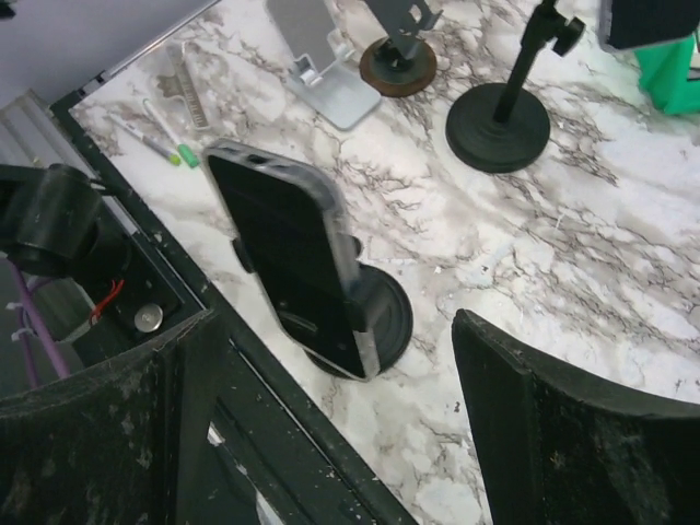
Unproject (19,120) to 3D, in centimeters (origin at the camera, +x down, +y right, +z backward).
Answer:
(-18.8, -43.4, -55.0)

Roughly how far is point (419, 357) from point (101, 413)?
1.149 feet

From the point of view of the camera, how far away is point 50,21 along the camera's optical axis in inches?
20.60

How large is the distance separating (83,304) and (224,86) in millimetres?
308

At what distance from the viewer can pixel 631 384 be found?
0.379 metres

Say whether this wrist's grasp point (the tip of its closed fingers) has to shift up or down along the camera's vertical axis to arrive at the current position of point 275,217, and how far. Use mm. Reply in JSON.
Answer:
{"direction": "up", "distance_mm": 41}

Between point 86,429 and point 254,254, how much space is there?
0.156 meters

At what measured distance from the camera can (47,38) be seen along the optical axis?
533mm

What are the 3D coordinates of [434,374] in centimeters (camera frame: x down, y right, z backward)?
(10.1, 7.6, -39.8)

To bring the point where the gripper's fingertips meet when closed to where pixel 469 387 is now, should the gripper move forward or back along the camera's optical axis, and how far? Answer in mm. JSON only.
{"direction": "back", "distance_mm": 21}

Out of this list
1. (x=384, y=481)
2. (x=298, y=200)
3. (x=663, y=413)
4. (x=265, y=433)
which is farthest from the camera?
(x=265, y=433)

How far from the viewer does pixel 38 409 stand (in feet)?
0.218

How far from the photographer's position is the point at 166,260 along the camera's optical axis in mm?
466

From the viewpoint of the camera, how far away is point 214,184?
7.90 inches

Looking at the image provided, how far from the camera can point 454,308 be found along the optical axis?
41.7 centimetres

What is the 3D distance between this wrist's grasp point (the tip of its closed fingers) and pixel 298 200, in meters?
0.050

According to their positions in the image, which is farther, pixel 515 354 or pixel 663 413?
pixel 515 354

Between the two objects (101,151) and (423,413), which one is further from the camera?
(101,151)

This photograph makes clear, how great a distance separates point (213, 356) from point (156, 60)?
0.559m

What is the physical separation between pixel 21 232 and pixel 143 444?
0.321 meters

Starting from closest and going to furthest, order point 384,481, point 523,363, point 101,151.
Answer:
point 523,363 < point 384,481 < point 101,151

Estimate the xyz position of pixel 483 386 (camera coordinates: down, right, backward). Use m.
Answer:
(0.032, 0.035, -0.114)

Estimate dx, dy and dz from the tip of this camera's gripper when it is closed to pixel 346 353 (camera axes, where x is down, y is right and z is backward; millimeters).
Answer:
(29, 2, -87)

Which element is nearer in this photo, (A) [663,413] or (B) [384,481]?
(A) [663,413]

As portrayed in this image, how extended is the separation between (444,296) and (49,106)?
561mm

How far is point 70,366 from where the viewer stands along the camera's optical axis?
1.411ft

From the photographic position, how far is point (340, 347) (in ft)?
0.767
